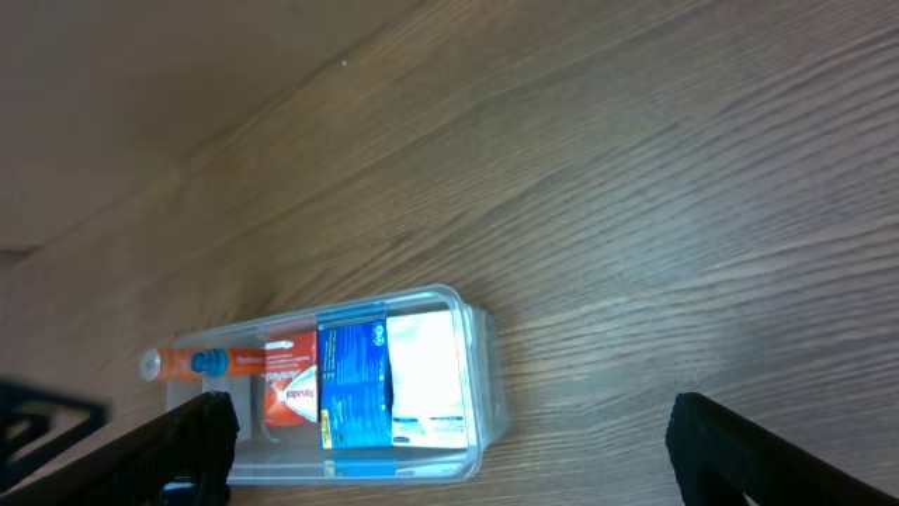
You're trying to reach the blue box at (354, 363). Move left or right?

Left

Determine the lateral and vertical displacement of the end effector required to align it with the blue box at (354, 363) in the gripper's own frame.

Left 0.085 m and down 0.196 m

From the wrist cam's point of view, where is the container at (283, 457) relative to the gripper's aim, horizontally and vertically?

Left 0.160 m and down 0.294 m

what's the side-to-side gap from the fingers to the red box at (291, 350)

Left 0.159 m

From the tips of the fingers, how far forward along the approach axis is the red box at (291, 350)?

Roughly 0.308 m

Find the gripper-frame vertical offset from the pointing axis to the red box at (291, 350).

Down 0.214 m

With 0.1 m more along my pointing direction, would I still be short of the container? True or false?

True

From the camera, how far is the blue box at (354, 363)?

Roughly 0.419 m

